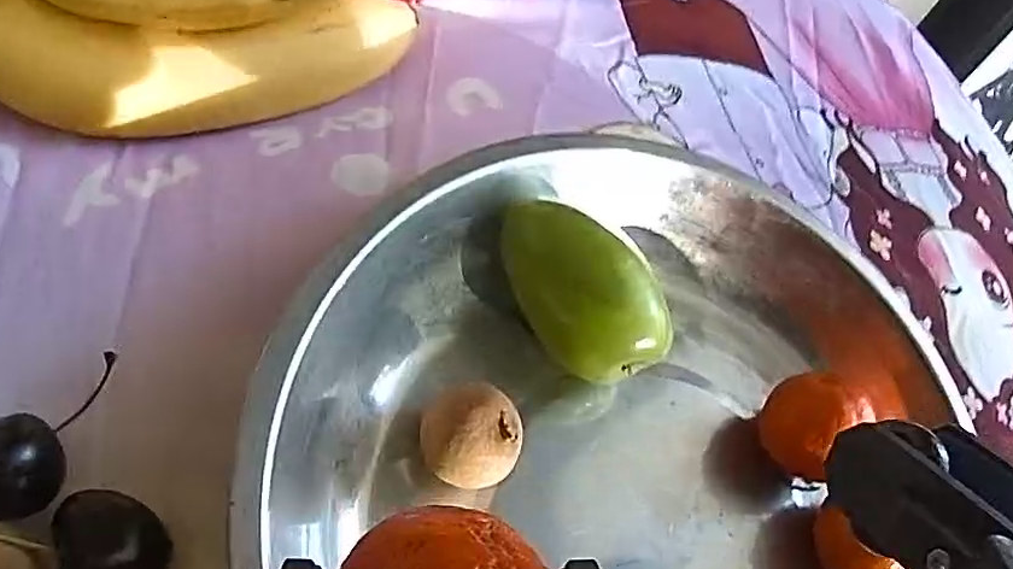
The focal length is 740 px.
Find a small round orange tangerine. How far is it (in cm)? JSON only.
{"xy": [855, 567], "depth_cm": 18.6}
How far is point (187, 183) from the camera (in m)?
0.208
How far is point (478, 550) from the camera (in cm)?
11.4
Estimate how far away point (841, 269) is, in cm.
22.1
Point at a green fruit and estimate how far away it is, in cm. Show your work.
Pixel: (587, 289)
Edges: (541, 200), (628, 374)
Span in pixels = sqrt((628 - 541)**2 + (374 - 200)**2) = 195 px
Actual span ~ 5.3 cm
Distance = focal length * actual span / span in pixels = 740 * 5.3 / 195 = 20.1 cm
